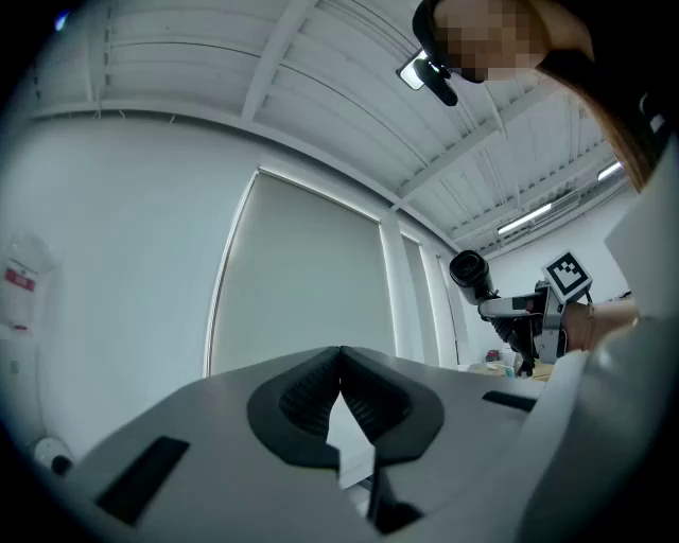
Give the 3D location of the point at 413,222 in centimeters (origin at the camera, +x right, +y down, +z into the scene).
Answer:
(128.5, -85.2, 260.0)

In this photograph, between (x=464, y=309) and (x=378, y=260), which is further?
(x=464, y=309)

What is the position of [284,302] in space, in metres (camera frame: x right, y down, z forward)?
(-0.389, 0.228, 1.087)

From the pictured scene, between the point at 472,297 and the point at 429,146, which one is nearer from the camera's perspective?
the point at 472,297

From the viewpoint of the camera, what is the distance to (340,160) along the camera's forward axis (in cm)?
151.5

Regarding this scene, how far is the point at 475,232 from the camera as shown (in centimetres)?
284.8

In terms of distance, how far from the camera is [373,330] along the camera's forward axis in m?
1.49

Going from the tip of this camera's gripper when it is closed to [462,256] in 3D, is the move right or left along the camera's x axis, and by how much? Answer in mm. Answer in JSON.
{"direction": "right", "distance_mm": 204}

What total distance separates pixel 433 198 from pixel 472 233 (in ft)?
4.80

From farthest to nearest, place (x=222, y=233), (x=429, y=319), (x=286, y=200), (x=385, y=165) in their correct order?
1. (x=429, y=319)
2. (x=385, y=165)
3. (x=286, y=200)
4. (x=222, y=233)

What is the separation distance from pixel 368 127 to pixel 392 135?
0.28m

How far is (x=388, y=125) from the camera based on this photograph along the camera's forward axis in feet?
4.35

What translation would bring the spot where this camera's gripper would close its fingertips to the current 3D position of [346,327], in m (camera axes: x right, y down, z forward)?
(0.047, 0.428, 1.204)

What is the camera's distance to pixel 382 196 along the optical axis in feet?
7.38

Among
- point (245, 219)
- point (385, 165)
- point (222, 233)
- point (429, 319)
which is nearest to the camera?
point (222, 233)

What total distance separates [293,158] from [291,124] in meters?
0.36

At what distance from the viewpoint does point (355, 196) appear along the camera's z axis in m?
1.83

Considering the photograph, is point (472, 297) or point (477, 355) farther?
point (477, 355)

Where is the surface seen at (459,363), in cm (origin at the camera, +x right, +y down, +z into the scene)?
(218.6, 169.3, 227.1)

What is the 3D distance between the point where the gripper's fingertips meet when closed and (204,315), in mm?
928

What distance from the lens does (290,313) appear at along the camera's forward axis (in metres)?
1.08

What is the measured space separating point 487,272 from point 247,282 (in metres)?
1.16

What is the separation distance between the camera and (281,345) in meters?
0.96

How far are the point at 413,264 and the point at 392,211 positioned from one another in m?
0.90

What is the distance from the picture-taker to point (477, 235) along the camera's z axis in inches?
126.17

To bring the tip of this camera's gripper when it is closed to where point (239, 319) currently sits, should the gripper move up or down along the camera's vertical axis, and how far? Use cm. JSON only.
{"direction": "down", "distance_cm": 24.9}

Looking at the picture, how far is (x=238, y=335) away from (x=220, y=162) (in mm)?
1334
